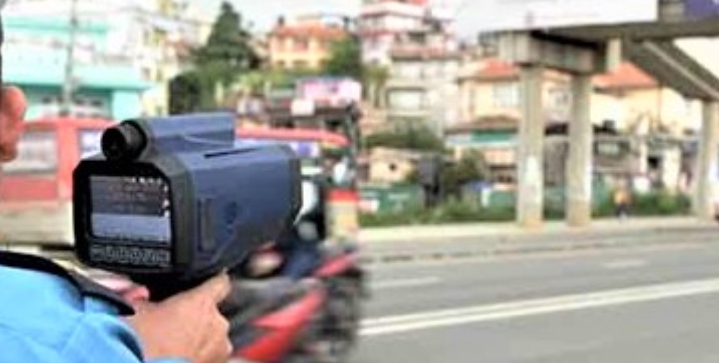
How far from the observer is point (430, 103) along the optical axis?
79742 millimetres

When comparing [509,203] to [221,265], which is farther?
[509,203]

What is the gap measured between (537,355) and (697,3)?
23793 millimetres

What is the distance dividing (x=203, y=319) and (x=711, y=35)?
34325mm

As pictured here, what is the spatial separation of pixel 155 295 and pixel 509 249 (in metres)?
23.7

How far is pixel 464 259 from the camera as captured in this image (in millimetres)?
21935

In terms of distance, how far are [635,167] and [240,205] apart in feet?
199

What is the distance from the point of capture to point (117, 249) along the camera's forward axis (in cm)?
135

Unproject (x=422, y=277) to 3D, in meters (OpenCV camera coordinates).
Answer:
(0.83, 1.29, 17.21)

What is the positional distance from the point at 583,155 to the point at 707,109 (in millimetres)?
6755

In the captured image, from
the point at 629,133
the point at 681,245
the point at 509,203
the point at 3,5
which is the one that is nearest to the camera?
the point at 3,5

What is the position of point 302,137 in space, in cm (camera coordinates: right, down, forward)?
(-60, -46, 1329)

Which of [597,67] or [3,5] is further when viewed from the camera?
[597,67]

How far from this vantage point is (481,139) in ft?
205

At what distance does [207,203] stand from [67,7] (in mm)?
37057

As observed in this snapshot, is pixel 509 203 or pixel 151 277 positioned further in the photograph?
pixel 509 203

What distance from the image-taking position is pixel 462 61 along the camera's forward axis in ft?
263

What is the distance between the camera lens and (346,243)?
9.53 meters

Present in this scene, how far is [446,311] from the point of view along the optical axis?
40.4 ft

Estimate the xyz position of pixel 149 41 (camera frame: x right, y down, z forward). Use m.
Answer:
(-12.48, -8.37, 75.53)

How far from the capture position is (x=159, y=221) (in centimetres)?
131

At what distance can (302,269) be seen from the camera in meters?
7.68

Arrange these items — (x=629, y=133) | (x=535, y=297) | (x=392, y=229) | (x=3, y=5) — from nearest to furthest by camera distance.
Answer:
(x=3, y=5) < (x=535, y=297) < (x=392, y=229) < (x=629, y=133)
